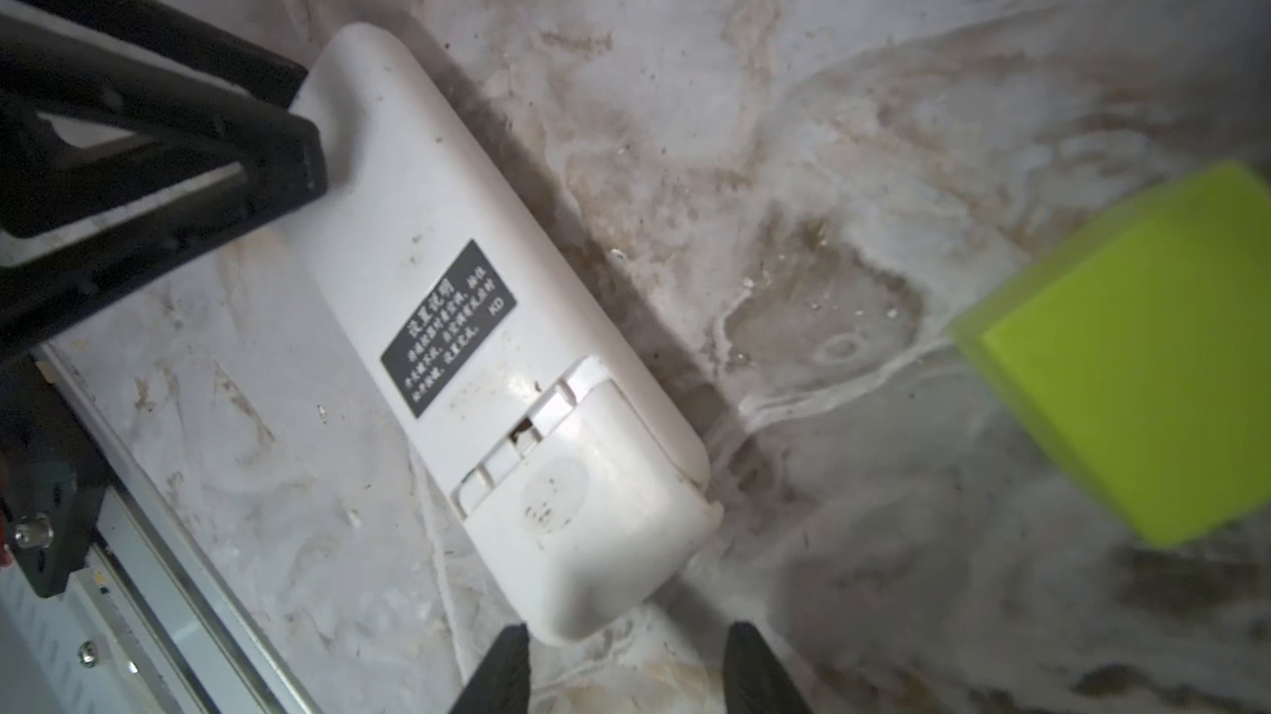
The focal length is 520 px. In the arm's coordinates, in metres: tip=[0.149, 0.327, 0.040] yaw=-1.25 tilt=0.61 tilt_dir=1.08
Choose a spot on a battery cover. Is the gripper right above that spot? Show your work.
Battery cover: pixel (589, 490)
Spot straight below the gripper: (668, 592)
Gap right in the picture ≈ -0.008 m
Gap up in the picture ≈ 0.026 m
Picture right, in the arm's axes = (cos(yaw), sin(yaw)) = (cos(-1.25), sin(-1.25)) = (0.315, -0.949)
Picture up, in the arm's axes = (-sin(yaw), cos(yaw)) = (0.949, 0.315)
Move = gap right · picture right + gap up · picture up = -0.008 · (0.315, -0.949) + 0.026 · (0.949, 0.315) = (0.022, 0.016) m
New position = tip + move = (0.149, 0.327) + (0.022, 0.016) = (0.171, 0.343) m
Distance to move = √(0.022² + 0.016²) = 0.027 m
Lined up (within 0.02 m)? 0.027 ≥ 0.02, so no
